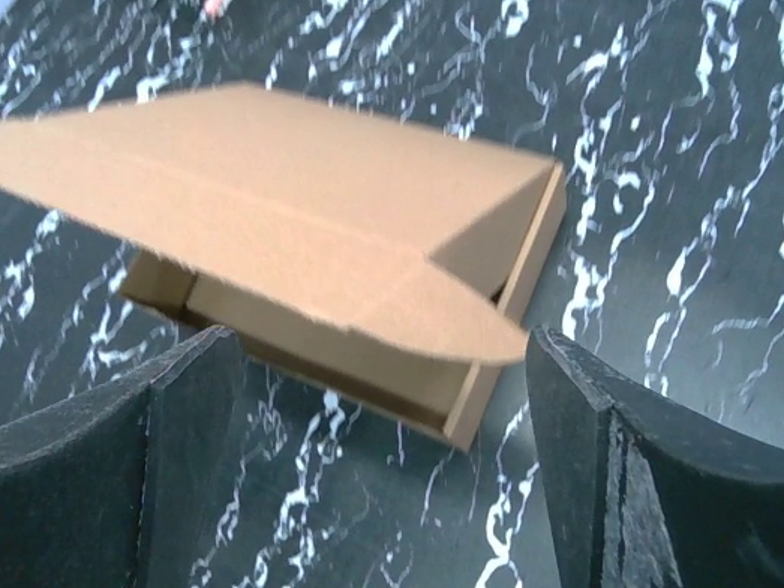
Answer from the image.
From the end effector fingertips to the box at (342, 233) it is 13.0 cm.
